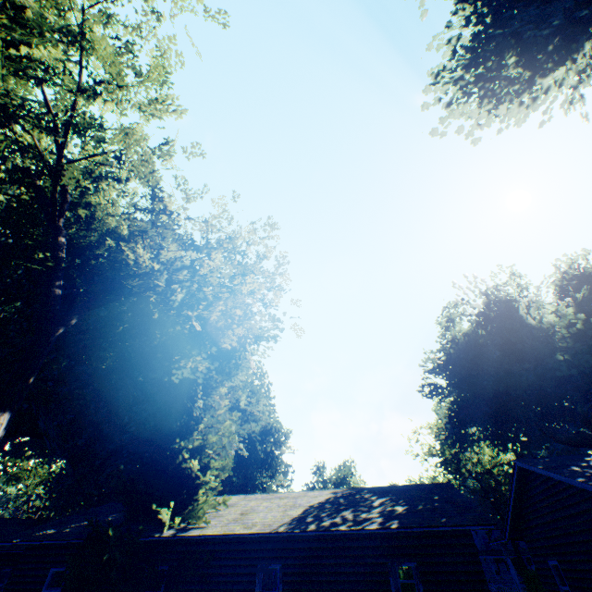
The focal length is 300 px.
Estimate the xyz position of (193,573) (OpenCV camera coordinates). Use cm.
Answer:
(-409, 1109, 1184)

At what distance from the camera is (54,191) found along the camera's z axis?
11.3 m

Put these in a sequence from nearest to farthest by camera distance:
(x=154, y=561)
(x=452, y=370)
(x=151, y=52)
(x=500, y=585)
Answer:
(x=151, y=52) < (x=154, y=561) < (x=452, y=370) < (x=500, y=585)

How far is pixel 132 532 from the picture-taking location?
12844 millimetres

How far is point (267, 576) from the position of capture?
16.5 m

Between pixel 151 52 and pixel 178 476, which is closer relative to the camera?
pixel 151 52

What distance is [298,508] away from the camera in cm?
1383

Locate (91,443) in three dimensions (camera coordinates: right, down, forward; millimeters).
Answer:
(-9301, 6698, 13438)

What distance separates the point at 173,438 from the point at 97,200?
12.7 metres

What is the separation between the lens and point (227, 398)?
63.4 ft

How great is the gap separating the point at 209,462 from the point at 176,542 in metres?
3.55

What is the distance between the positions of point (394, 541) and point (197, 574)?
798cm

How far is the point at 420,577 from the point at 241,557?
6752 mm

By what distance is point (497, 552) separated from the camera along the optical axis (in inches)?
1964

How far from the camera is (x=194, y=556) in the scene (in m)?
12.2

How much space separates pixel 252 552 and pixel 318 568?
2.76m

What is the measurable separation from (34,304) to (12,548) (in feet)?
61.1

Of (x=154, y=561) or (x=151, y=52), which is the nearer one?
(x=151, y=52)

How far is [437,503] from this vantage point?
40.4ft

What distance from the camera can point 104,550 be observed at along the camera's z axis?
12172mm

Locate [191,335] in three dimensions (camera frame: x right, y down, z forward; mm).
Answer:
(-4625, 1747, 13156)

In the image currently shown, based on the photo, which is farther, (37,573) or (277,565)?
(37,573)

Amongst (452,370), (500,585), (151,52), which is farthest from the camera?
(500,585)
